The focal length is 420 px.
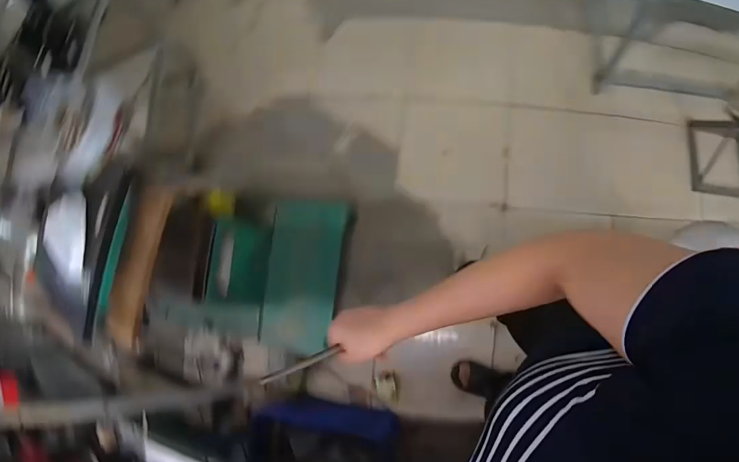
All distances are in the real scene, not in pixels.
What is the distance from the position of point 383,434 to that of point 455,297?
952 mm

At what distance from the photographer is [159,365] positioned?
4.956 ft

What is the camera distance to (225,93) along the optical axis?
5.207ft

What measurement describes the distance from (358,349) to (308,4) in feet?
5.82

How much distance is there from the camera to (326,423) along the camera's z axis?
3.823 feet

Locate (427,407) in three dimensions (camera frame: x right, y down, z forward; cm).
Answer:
(17.1, 58.8, 127.8)

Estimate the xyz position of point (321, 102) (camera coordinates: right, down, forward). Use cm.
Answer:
(-19.4, -48.8, 153.9)

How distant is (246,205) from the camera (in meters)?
1.41

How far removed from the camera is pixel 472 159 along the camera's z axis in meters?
1.39

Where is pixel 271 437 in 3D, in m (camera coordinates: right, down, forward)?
(-0.320, 0.629, 1.131)

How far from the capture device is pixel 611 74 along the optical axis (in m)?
1.22

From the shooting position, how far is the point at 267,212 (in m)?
1.39

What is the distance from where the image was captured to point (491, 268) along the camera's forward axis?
39.4cm

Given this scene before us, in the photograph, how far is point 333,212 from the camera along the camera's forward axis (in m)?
1.34
